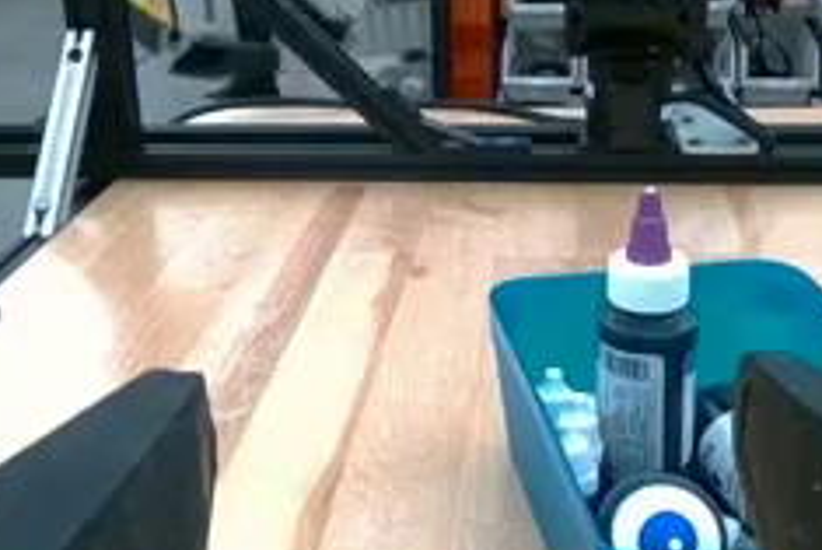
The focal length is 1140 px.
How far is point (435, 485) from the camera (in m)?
0.44
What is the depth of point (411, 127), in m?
0.76
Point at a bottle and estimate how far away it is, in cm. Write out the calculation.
Pixel: (648, 324)
Edge pixels: (599, 336), (694, 336)
Apparent size = 694 - 599 = 95 px
Actual size ~ 2.8 cm
Depth = focal length * actual size / apparent size = 1140 * 2.8 / 95 = 33.6 cm
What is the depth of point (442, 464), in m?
0.45
